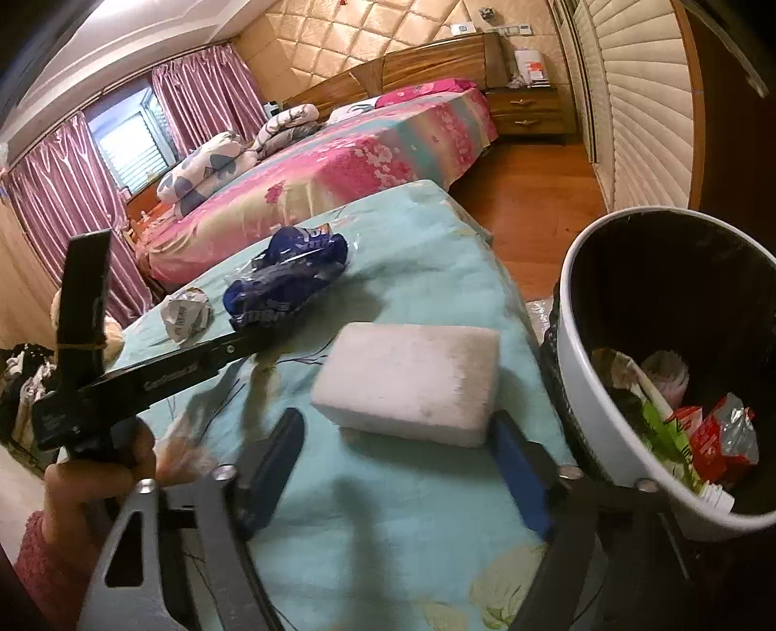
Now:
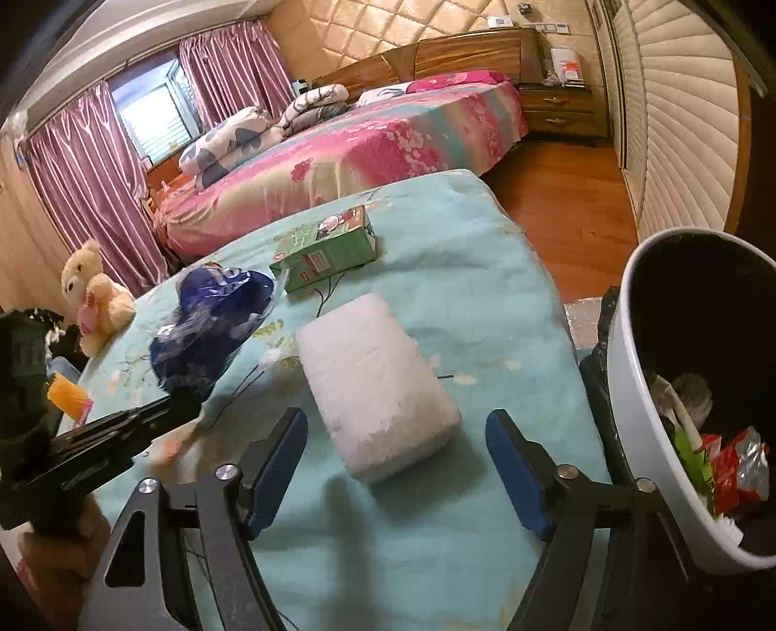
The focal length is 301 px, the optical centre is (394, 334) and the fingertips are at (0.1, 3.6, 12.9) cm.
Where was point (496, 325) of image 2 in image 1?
[451, 321]
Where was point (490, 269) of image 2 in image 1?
[445, 271]
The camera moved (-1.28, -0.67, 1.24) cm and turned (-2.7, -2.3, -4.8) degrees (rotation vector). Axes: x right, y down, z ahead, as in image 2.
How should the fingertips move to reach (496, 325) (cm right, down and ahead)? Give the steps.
Same point in image 1: (451, 321)
Lens distortion: too large to triangulate
Estimated depth ~ 14.0 cm
Right of the camera ~ 4.9 cm
Down from the camera ~ -0.5 cm
From the fingertips = (right, down, depth) - fingertips = (4.9, -0.5, 14.0) - (0.1, 3.6, 12.9) = (4.8, -4.1, 1.1) cm
Between the fingers? no
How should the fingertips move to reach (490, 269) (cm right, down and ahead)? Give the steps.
Same point in image 1: (445, 271)
Lens distortion: too large to triangulate
Estimated depth ~ 16.5 cm
Right of the camera ~ 5.5 cm
Down from the camera ~ -3.8 cm
From the fingertips = (right, down, depth) - fingertips = (5.5, -3.8, 16.5) - (0.1, 3.6, 12.9) = (5.4, -7.4, 3.6) cm
Between the fingers? no
